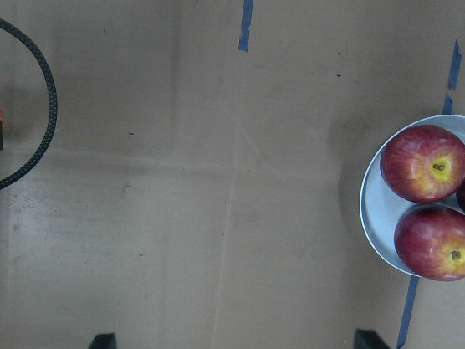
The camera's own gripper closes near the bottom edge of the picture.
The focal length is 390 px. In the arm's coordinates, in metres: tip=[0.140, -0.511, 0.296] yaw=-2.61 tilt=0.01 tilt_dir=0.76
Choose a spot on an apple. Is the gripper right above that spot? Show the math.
Apple: pixel (424, 161)
Going straight down, the gripper lands at: (217, 226)
Offset right in the picture ≈ 0.200 m
Offset up in the picture ≈ 0.072 m
Picture right, in the arm's axes = (cos(yaw), sin(yaw)) = (cos(-2.61), sin(-2.61)) = (-0.862, -0.507)
Picture up, in the arm's axes = (-sin(yaw), cos(yaw)) = (0.507, -0.862)
Move = offset right · picture right + offset up · picture up = 0.200 · (-0.862, -0.507) + 0.072 · (0.507, -0.862) = (-0.136, -0.163) m
New position = tip + move = (0.140, -0.511) + (-0.136, -0.163) = (0.004, -0.674) m
Distance to move = √((-0.136)² + (-0.163)²) = 0.212 m
Lined up (within 0.02 m)? 0.212 ≥ 0.02, so no
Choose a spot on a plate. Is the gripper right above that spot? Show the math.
Plate: pixel (383, 207)
Going straight down, the gripper lands at: (217, 226)
Offset right in the picture ≈ 0.194 m
Offset up in the picture ≈ 0.020 m
Picture right, in the arm's axes = (cos(yaw), sin(yaw)) = (cos(-2.61), sin(-2.61)) = (-0.862, -0.507)
Picture up, in the arm's axes = (-sin(yaw), cos(yaw)) = (0.507, -0.862)
Move = offset right · picture right + offset up · picture up = 0.194 · (-0.862, -0.507) + 0.020 · (0.507, -0.862) = (-0.157, -0.116) m
New position = tip + move = (0.140, -0.511) + (-0.157, -0.116) = (-0.017, -0.627) m
Distance to move = √((-0.157)² + (-0.116)²) = 0.195 m
Lined up (within 0.02 m)? 0.195 ≥ 0.02, so no
